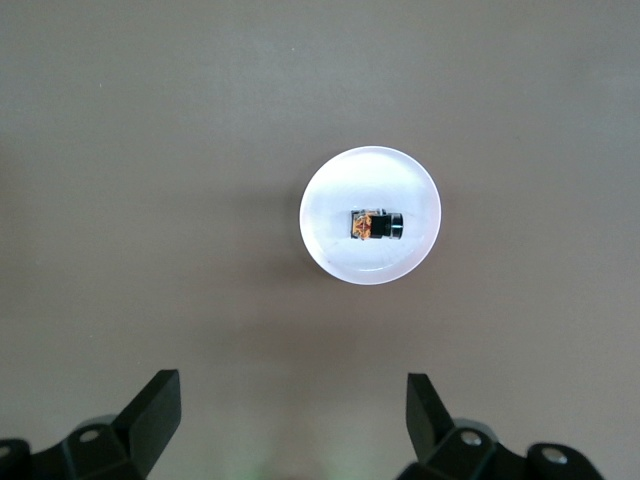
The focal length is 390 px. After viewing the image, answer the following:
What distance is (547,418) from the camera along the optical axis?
61.9cm

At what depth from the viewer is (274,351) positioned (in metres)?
0.575

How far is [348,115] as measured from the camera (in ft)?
1.597

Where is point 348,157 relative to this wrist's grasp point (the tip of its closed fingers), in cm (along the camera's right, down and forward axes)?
(4.4, -16.7, 32.8)

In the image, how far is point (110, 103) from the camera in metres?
0.475

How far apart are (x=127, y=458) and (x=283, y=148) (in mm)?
430

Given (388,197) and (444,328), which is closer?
(388,197)

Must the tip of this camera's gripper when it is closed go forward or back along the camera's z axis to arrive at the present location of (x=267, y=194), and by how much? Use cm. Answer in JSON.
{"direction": "forward", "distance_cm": 34.8}

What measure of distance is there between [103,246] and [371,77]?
0.419 m

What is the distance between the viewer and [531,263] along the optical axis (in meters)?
0.546

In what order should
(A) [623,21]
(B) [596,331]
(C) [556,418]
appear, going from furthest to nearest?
(C) [556,418]
(B) [596,331]
(A) [623,21]

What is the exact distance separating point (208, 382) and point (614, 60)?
0.701 meters

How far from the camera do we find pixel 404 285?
0.551 meters

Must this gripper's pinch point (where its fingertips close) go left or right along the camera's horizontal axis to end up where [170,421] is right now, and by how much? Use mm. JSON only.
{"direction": "left", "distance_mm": 45}

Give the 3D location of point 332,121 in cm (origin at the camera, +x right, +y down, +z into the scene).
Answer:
(1.3, -15.2, 48.8)

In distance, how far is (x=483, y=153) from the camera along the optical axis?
0.503m

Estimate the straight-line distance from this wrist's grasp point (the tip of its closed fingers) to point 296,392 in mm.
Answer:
466

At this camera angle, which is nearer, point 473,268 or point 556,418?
point 473,268

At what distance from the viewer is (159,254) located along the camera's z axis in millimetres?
530

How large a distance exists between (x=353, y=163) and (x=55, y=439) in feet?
2.072

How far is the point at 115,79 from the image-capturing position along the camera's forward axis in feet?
1.536

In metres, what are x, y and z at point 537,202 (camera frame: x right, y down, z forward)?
(0.292, -0.053, 0.522)

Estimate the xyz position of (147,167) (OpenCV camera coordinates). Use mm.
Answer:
(-226, -96, 498)

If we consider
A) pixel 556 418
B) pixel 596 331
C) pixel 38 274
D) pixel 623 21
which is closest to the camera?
pixel 623 21

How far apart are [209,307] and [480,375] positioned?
0.423 m

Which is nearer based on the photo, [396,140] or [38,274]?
[396,140]

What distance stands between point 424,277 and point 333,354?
17.7cm
